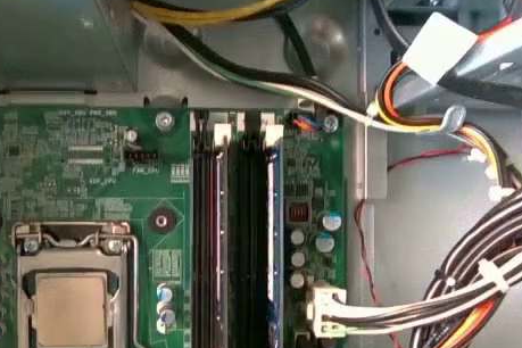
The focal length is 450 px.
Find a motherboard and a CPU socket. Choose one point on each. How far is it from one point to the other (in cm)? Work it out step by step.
Motherboard: at (55, 267), depth ≈ 19.0 cm
CPU socket: at (74, 299), depth ≈ 19.0 cm
Difference in the image plane ≈ 1.6 cm
Depth difference = 19.0 - 19.0 = 0.0 cm
Distance = √(difference in the image plane² + depth difference²) = √(1.6² + 0.0²) = 1.6 cm
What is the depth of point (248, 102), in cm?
20.5
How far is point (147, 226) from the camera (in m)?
0.20
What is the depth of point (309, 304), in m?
0.18
